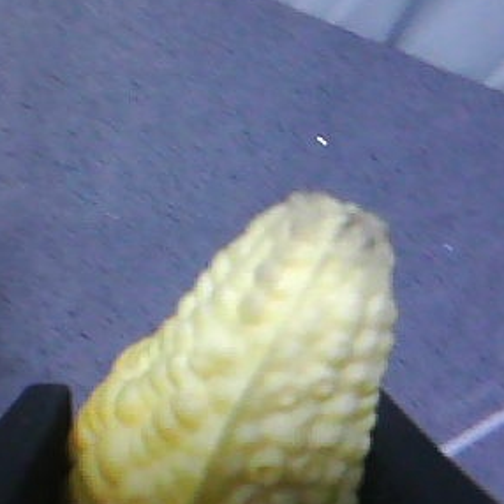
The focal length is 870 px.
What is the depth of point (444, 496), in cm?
8.8
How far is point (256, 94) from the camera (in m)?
0.624
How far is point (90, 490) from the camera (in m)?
0.100
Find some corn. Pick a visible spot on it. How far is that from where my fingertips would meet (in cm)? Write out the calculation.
Where the fingertips would meet: pixel (213, 450), depth ~ 12.0 cm
Corn: pixel (221, 439), depth ~ 9.4 cm
Forward = object depth - fingertip depth = 9.4 - 12.0 = -2.6 cm
Right of the fingertips ~ 0.1 cm
Down from the fingertips ~ -0.8 cm
Straight-line distance = sqrt(forward**2 + right**2 + down**2) = sqrt((-2.6)**2 + 0.1**2 + (-0.8)**2) = 2.7 cm
